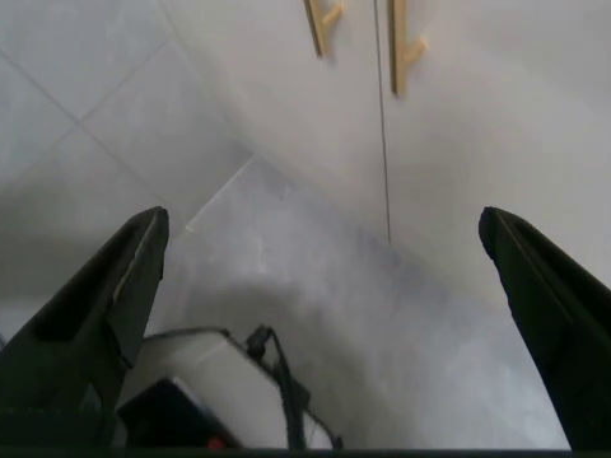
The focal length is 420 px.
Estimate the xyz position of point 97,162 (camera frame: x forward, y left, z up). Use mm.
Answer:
(785, 394, 126)

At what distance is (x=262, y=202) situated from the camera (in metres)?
1.079

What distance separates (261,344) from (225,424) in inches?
5.52

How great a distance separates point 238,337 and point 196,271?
0.213 metres

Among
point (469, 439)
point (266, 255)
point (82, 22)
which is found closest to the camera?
point (82, 22)

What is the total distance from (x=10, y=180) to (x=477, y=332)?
89.8 cm

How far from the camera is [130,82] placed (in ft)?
2.371

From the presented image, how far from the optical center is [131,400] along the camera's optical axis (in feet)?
2.258

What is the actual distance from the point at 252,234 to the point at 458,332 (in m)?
0.530

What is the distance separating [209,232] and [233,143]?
24.7 centimetres

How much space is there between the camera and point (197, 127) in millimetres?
909

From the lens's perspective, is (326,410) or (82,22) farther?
(326,410)

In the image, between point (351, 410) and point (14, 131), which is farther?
point (351, 410)

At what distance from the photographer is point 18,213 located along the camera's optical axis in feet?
2.416

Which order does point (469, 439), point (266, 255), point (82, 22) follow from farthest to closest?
1. point (266, 255)
2. point (469, 439)
3. point (82, 22)

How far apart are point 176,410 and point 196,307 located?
1.263 feet

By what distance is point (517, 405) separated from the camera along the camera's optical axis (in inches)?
30.81

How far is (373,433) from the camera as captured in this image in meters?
0.844

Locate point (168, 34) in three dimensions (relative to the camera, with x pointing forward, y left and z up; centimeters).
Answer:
(71.0, 23.4, 33.2)

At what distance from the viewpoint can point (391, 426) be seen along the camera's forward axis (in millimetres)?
837

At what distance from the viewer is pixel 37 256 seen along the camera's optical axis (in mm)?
821

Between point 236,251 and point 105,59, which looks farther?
point 236,251

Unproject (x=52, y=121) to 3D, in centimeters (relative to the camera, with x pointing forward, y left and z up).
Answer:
(67.5, 41.3, 17.6)
